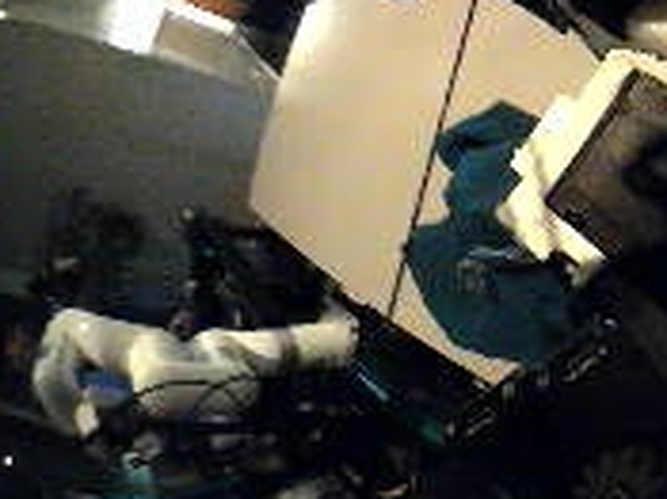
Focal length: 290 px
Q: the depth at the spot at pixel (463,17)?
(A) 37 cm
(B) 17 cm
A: A
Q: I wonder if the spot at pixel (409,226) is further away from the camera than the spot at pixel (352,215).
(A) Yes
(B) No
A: B
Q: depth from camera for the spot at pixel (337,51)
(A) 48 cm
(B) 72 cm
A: B
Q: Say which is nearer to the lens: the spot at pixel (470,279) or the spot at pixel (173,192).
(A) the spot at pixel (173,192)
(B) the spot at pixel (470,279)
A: B
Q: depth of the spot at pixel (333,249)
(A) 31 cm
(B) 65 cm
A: B
